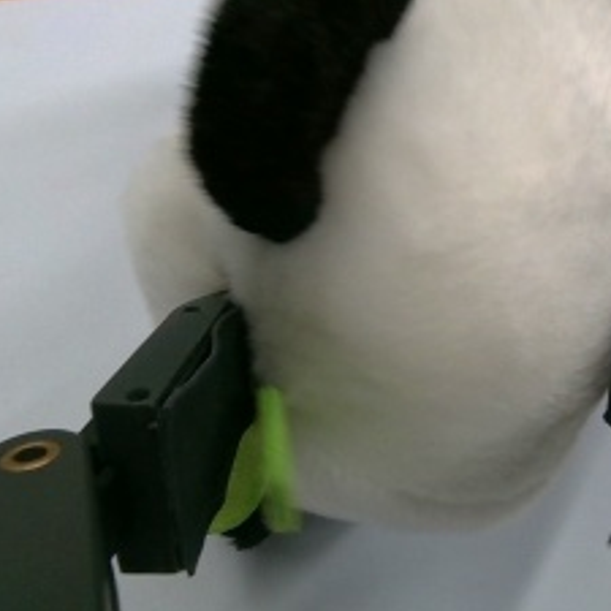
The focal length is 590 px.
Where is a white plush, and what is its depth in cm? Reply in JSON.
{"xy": [433, 310], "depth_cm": 10.4}
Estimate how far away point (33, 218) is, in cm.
20.6
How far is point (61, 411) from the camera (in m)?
0.16
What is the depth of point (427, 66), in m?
0.10
